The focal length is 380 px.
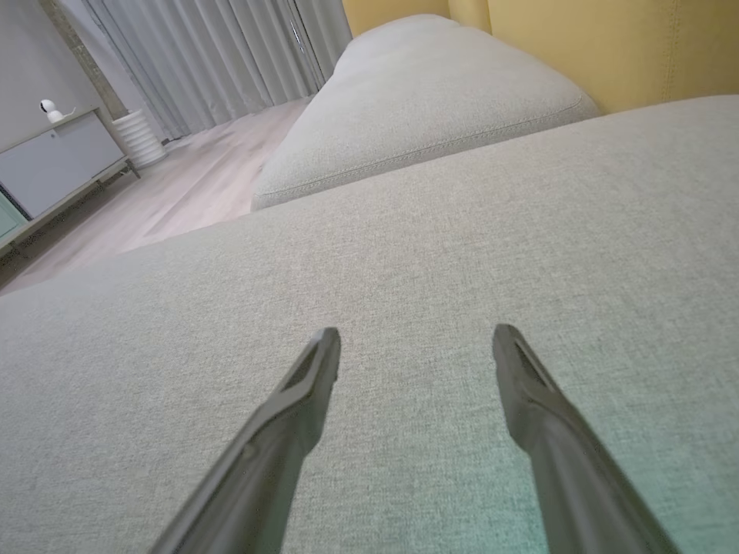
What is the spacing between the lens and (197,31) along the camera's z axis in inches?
131.23

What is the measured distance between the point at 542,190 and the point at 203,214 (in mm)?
1733

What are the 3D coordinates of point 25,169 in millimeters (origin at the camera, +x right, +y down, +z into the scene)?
(-1765, -550, 2116)

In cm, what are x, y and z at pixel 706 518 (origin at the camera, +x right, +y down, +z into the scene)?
(10.1, 7.2, 9.5)

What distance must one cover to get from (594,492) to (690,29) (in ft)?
1.881

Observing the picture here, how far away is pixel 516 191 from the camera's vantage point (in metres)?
0.264

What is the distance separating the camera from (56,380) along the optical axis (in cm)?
26.4

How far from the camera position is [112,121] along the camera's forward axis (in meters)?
2.788

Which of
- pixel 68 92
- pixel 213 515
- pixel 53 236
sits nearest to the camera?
pixel 213 515

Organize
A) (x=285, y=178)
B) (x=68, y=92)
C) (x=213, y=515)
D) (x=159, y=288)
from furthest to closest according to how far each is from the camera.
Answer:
(x=68, y=92), (x=285, y=178), (x=159, y=288), (x=213, y=515)

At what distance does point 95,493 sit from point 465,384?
0.589ft

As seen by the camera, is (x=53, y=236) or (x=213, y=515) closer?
(x=213, y=515)

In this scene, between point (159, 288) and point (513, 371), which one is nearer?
point (513, 371)

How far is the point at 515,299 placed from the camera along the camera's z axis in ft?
0.596

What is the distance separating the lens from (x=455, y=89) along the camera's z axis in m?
0.613

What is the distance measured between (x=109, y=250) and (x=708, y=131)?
2.074 metres

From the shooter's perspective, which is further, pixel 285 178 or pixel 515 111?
pixel 285 178

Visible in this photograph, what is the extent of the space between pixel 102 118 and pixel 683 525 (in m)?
3.388

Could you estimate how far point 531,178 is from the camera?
0.274 meters

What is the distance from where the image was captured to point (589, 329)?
15.5 cm

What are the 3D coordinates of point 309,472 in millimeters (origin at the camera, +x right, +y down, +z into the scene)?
(-24, 79, 149)

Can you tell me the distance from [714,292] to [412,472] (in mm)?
152

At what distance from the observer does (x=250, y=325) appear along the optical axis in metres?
0.234
